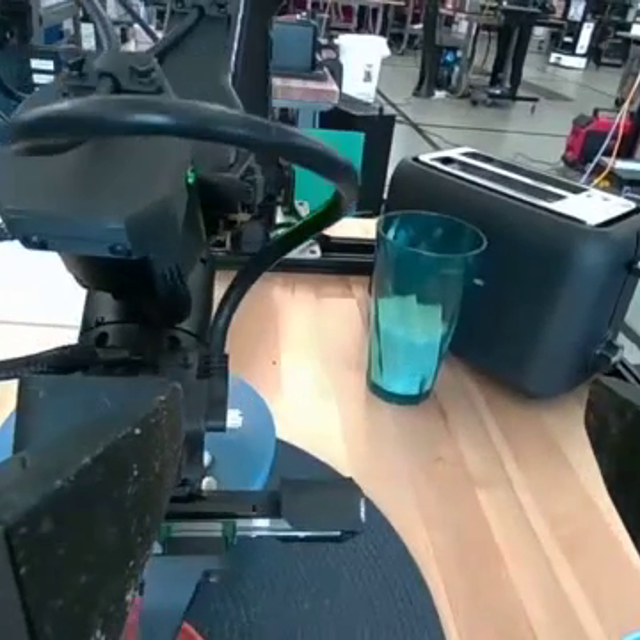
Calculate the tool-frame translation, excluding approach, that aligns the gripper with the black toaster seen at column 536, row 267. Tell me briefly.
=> The gripper should go 17.0cm right and 7.8cm down.
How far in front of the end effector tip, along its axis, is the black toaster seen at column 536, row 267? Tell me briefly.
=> Approximately 38.1cm.
